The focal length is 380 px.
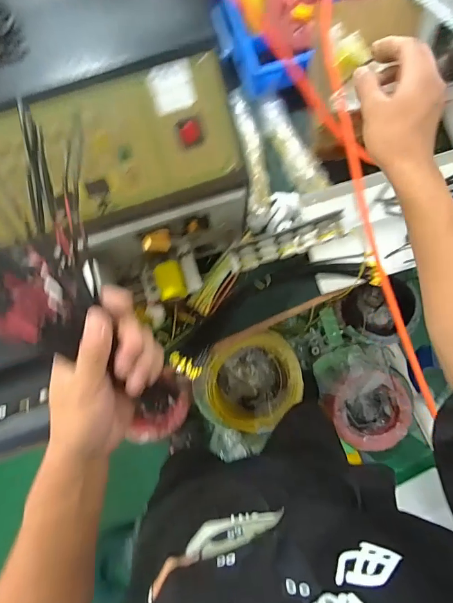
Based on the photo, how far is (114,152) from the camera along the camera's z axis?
0.418 meters

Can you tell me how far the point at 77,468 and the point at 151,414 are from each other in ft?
3.593

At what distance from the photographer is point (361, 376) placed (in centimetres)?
125.9

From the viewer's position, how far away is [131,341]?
1.024 feet

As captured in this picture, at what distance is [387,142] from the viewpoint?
381 mm

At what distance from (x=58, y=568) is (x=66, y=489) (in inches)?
2.92

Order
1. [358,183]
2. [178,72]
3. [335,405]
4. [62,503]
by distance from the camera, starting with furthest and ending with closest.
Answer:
[335,405] → [358,183] → [178,72] → [62,503]

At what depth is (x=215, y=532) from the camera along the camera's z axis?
366mm

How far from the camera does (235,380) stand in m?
1.341

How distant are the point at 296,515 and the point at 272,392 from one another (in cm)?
94.1

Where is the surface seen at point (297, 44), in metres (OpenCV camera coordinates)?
(0.134, -0.485, 0.723)

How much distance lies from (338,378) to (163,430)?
64.7 centimetres

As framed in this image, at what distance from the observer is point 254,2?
2.367 feet

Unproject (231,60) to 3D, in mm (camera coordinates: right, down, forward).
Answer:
(10, -482, 764)

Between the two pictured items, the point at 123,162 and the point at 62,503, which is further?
the point at 123,162

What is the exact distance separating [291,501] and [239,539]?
82 mm

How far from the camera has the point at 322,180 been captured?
71.7 cm

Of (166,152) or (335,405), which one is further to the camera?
(335,405)

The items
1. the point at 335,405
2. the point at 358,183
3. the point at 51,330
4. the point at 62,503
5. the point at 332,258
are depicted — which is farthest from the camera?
the point at 335,405

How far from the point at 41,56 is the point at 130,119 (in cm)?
11.7

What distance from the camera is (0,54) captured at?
0.396 meters

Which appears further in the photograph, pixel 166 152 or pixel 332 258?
pixel 332 258

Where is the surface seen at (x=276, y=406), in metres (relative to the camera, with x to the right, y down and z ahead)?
(0.165, 0.348, 1.266)
